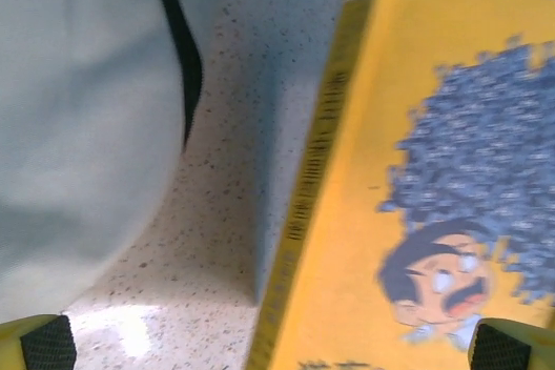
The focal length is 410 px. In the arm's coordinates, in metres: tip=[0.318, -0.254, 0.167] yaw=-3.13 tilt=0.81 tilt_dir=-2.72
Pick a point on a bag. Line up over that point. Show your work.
Bag: at (33, 125)
Spot straight below the gripper: (89, 234)
Error right in the image ≈ -0.013 m
Error up in the image ≈ 0.046 m
Image right, in the arm's axes = (cos(yaw), sin(yaw)) = (cos(-3.13), sin(-3.13)) = (-1.000, -0.012)
Image up, in the arm's axes = (-sin(yaw), cos(yaw)) = (0.012, -1.000)
Move = error right × image right + error up × image up = -0.013 × (-1.000, -0.012) + 0.046 × (0.012, -1.000) = (0.014, -0.046) m
New position = tip + move = (0.318, -0.254) + (0.014, -0.046) = (0.332, -0.300) m
Length of the move = √(0.014² + (-0.046)²) = 0.048 m
Lined up to begin with (within 0.02 m)? 0.048 ≥ 0.02, so no
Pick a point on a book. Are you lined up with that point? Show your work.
Book: at (431, 252)
Spot straight below the gripper: (89, 234)
Error right in the image ≈ 0.082 m
Error up in the image ≈ 0.001 m
Image right, in the arm's axes = (cos(yaw), sin(yaw)) = (cos(-3.13), sin(-3.13)) = (-1.000, -0.012)
Image up, in the arm's axes = (-sin(yaw), cos(yaw)) = (0.012, -1.000)
Move = error right × image right + error up × image up = 0.082 × (-1.000, -0.012) + 0.001 × (0.012, -1.000) = (-0.082, -0.002) m
New position = tip + move = (0.318, -0.254) + (-0.082, -0.002) = (0.236, -0.256) m
Length of the move = √((-0.082)² + (-0.002)²) = 0.082 m
Lined up (within 0.02 m)? 0.082 ≥ 0.02, so no
